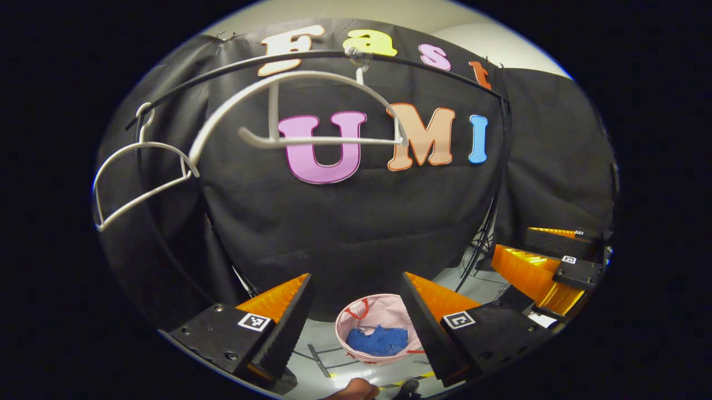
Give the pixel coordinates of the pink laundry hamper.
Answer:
(384, 316)

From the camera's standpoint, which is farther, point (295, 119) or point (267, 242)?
point (267, 242)

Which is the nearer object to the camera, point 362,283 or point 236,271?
point 236,271

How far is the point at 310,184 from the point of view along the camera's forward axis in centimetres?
60.8

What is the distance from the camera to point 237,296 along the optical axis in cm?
56.8

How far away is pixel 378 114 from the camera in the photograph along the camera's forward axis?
0.551 m

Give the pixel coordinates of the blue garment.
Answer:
(381, 340)

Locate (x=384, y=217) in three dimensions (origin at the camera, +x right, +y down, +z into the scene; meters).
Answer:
(0.113, 0.061, 0.702)

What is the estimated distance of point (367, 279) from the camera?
80.5 centimetres

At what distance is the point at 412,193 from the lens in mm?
685

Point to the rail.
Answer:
(312, 55)

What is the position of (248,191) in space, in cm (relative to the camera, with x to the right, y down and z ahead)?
(-38.3, -5.1, 55.1)

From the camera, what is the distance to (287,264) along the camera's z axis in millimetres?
681

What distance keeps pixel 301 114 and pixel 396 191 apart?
0.473m

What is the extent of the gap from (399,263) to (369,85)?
87.7 centimetres

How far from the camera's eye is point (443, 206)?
0.733 metres

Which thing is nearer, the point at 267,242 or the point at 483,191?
the point at 267,242

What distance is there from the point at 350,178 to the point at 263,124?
383mm

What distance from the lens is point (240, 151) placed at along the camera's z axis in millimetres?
502

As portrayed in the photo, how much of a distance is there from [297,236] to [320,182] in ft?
0.845
